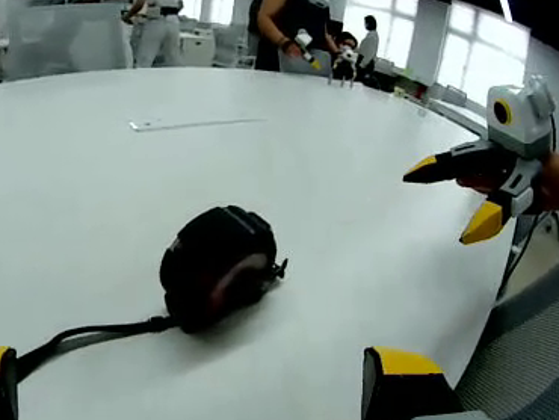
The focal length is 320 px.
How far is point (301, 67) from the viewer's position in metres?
1.584

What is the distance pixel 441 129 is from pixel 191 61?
2.674 metres

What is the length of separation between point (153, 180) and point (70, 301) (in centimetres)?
21.4

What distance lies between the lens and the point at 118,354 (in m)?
0.186

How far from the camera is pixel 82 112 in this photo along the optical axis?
54.9 cm

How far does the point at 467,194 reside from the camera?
66.4cm

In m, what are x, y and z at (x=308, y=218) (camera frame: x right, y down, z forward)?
(0.037, 0.010, 0.402)

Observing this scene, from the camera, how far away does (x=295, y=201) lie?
1.401 ft

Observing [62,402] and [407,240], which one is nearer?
[62,402]

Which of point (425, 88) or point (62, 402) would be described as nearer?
point (62, 402)

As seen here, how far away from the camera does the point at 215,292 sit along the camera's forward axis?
0.659 ft

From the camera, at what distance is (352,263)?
34.6 centimetres

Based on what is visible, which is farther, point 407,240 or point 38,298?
point 407,240

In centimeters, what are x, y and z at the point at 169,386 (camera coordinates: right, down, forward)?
(-6.7, 11.8, 18.1)

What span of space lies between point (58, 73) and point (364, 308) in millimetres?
1142

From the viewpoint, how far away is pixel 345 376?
22.3cm

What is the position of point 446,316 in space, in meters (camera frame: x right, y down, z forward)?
(0.191, 0.113, 0.306)

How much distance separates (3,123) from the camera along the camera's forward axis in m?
0.440

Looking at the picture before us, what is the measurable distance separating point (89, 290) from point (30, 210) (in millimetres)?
145

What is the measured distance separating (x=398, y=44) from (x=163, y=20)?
15.646 ft

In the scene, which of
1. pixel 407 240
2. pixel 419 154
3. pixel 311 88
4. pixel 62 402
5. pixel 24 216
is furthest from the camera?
pixel 311 88

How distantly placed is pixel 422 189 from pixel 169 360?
558 mm

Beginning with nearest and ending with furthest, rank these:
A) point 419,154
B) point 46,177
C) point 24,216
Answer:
point 24,216 → point 46,177 → point 419,154
